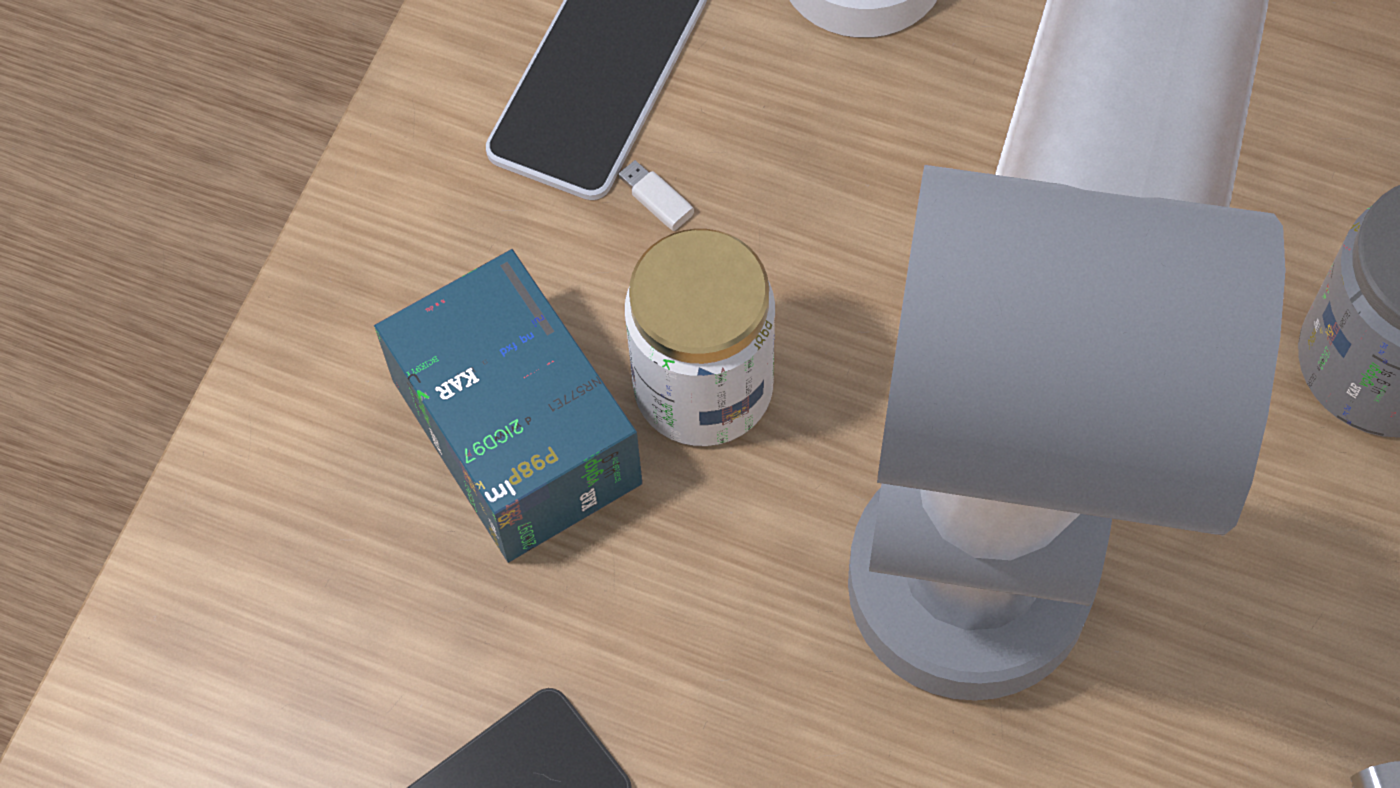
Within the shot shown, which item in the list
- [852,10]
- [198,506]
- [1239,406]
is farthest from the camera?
[852,10]

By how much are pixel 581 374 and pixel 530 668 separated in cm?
14.4

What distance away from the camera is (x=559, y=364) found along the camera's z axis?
1082 millimetres

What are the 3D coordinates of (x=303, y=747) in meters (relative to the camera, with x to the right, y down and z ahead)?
(-0.188, 0.168, 1.074)

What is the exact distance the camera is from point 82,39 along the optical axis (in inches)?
89.24

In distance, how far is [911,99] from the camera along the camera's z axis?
1.216 meters

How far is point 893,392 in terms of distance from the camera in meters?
0.591

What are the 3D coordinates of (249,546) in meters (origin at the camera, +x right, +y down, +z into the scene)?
(-0.222, 0.075, 1.117)

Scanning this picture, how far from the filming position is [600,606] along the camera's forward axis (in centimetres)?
110.1

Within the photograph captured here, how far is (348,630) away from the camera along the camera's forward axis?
1098 mm

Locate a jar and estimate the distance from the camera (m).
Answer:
(701, 336), 1.039 m

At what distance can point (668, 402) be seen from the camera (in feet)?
3.574

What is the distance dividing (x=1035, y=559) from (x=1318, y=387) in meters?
0.253

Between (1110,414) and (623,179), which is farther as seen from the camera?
(623,179)

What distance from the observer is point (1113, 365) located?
1.909 ft

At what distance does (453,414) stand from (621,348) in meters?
0.120

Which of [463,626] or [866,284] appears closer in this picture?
[463,626]

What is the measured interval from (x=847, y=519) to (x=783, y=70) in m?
0.262
